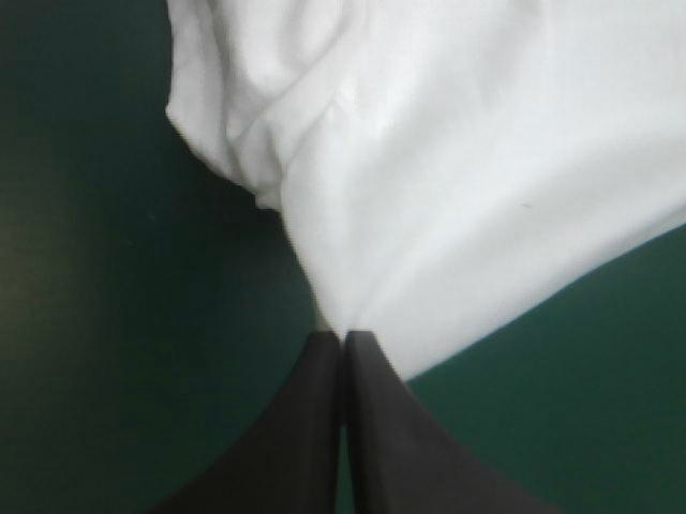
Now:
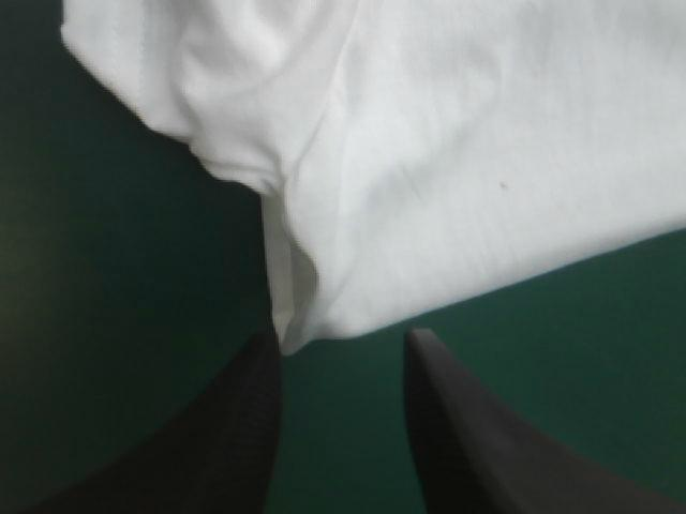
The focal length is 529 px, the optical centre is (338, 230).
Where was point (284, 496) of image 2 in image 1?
out of view
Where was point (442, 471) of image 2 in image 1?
on the gripper
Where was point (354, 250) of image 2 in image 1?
hidden
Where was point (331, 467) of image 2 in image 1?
out of view
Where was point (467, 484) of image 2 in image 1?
on the gripper
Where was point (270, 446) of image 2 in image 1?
on the gripper
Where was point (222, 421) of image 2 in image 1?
on the gripper
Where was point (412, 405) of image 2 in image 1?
on the gripper
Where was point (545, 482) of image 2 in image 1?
on the gripper
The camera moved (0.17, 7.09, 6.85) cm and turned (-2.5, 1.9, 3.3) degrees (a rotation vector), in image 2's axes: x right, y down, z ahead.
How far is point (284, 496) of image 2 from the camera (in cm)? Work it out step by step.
Match in image 1: out of view, so can't triangulate
Depth by eye: about 18.6 cm
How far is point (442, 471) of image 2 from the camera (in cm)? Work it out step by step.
Match in image 1: it moves with the camera, so can't triangulate
Depth by eye: about 8.7 cm
